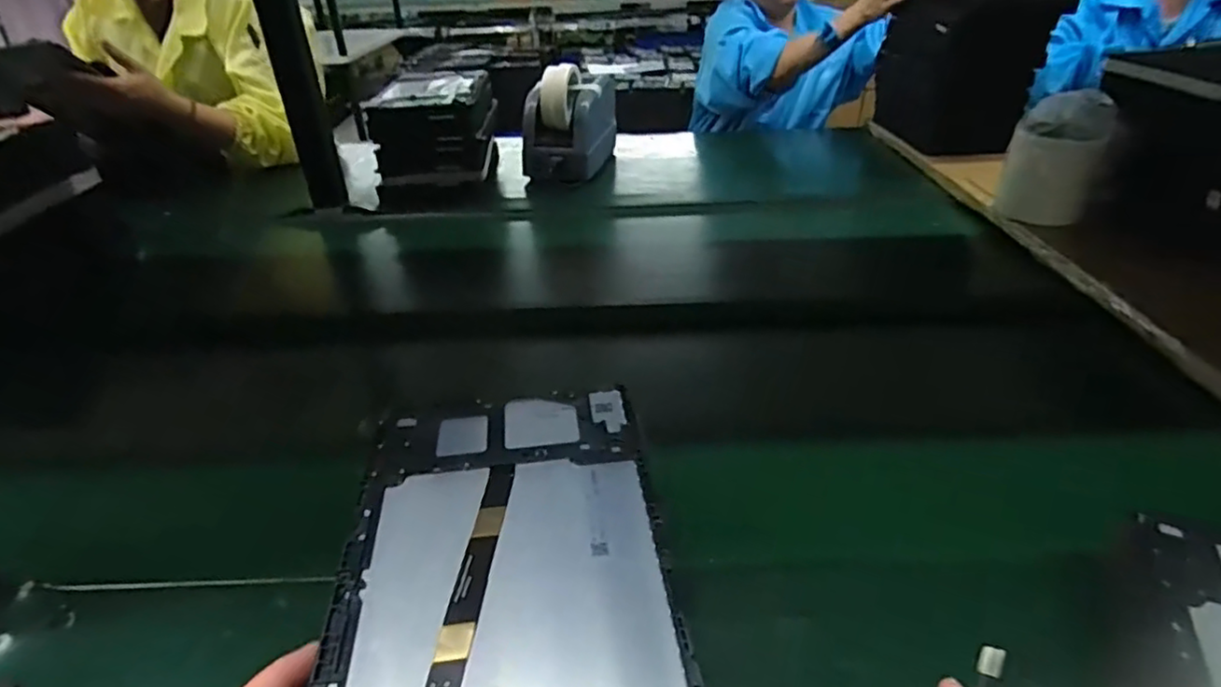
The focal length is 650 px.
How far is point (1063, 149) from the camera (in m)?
0.741
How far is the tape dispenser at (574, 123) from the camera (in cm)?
106.6
